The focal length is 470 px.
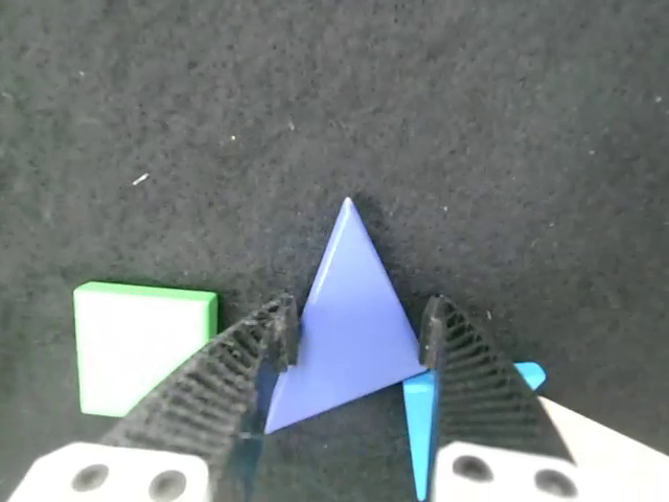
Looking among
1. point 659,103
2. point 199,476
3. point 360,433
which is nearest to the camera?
point 199,476

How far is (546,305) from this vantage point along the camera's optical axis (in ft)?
0.396

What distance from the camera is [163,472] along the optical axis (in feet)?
0.236

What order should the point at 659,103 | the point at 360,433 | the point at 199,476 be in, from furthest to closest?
the point at 360,433, the point at 659,103, the point at 199,476

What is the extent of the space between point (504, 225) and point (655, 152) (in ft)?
0.121

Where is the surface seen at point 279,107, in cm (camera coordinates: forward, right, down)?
(11.4, -1.2, -3.3)

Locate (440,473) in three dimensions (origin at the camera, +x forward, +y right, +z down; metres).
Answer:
(0.073, 0.017, 0.035)

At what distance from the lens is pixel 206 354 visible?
0.100 m

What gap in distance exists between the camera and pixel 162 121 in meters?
0.117

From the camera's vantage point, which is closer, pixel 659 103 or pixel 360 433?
pixel 659 103

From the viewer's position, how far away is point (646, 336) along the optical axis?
121 mm

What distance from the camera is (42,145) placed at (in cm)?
12.0

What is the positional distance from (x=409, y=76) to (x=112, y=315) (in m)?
0.094

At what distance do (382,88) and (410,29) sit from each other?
1.4cm

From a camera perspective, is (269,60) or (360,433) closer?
(269,60)

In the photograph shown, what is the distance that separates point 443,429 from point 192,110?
0.090 m

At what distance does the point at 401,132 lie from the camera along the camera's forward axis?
0.113 metres

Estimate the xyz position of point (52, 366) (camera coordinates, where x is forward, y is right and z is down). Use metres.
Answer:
(0.134, -0.078, 0.035)

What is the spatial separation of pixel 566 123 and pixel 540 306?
0.148ft

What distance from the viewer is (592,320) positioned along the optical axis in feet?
0.396

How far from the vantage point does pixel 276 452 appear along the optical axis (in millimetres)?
137

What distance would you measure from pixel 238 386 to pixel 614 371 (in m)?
0.097
